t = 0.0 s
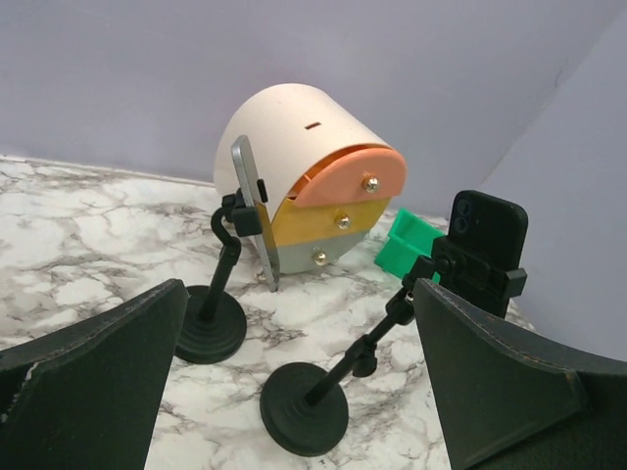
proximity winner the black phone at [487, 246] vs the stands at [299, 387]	The black phone.
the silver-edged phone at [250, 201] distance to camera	33.0 cm.
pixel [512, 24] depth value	69.6 cm.
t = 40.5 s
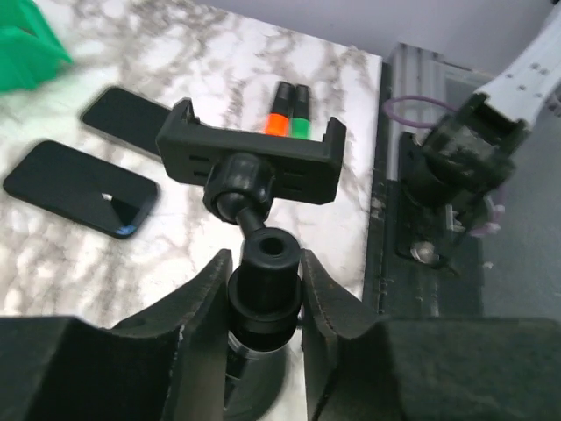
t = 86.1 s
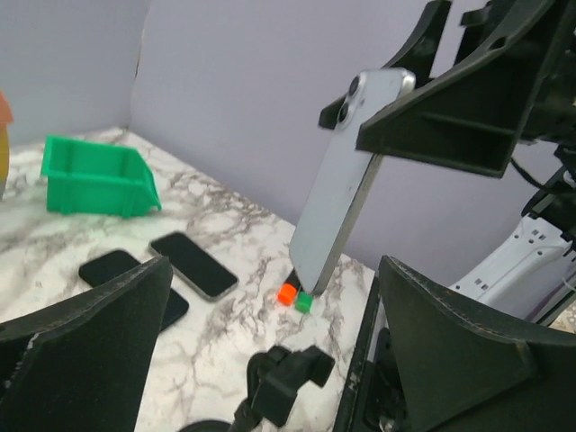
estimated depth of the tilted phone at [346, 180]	21.8 cm.
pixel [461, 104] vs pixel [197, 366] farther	Pixel [197, 366].
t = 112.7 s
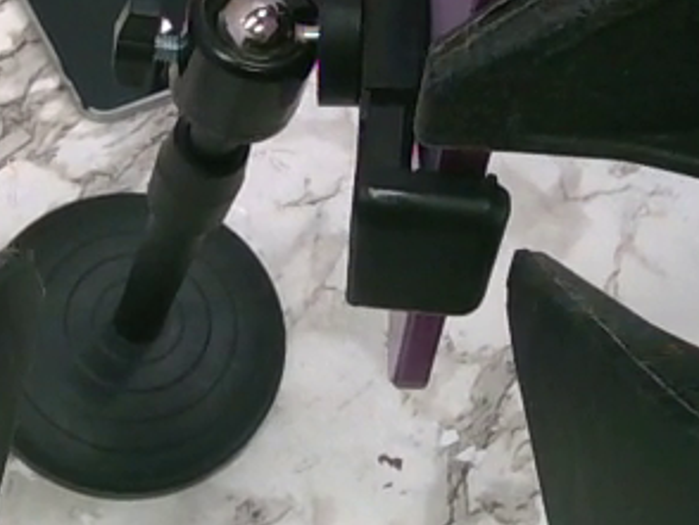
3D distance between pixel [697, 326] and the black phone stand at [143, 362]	25.1 cm.
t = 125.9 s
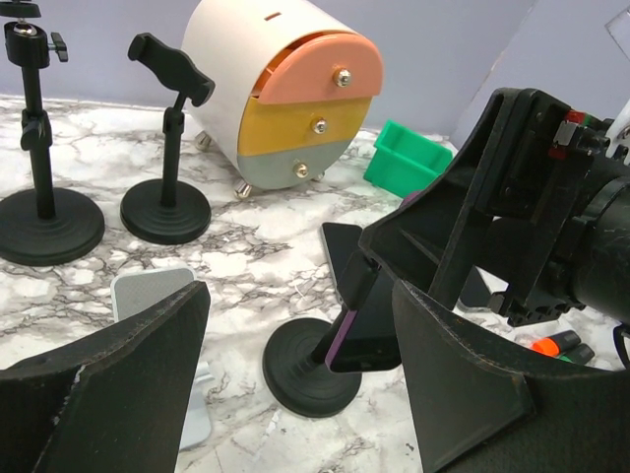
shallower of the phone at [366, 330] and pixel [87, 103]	The phone at [366, 330].
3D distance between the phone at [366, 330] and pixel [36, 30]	34.9 cm.
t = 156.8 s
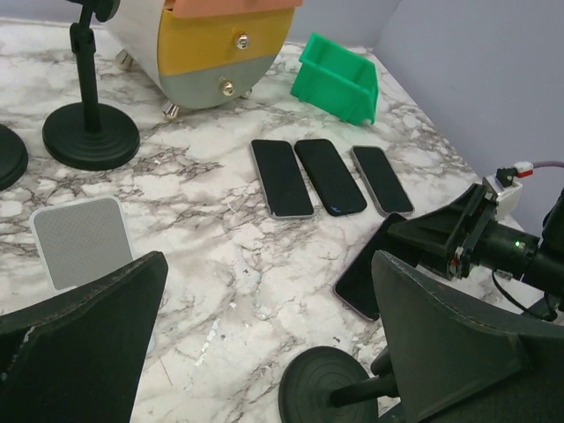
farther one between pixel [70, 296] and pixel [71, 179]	Pixel [71, 179].
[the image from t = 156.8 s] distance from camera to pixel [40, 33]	53.0 cm.
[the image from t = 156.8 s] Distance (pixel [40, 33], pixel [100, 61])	9.5 cm.
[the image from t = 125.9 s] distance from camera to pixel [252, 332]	43.5 cm.
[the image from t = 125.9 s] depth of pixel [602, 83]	70.4 cm.
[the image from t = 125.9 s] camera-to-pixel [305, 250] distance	54.9 cm.
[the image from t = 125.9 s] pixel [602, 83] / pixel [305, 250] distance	64.2 cm.
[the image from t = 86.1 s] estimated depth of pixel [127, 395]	10.9 cm.
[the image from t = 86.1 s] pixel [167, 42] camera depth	78.9 cm.
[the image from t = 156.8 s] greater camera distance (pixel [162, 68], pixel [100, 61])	Pixel [100, 61].
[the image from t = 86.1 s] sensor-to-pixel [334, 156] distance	24.6 cm.
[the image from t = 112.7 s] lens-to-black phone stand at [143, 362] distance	32.5 cm.
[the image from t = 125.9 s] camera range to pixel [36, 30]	30.4 cm.
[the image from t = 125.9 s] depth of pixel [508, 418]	6.0 cm.
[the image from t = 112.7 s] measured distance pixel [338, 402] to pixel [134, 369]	8.1 cm.
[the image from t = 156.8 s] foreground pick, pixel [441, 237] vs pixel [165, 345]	Pixel [165, 345].
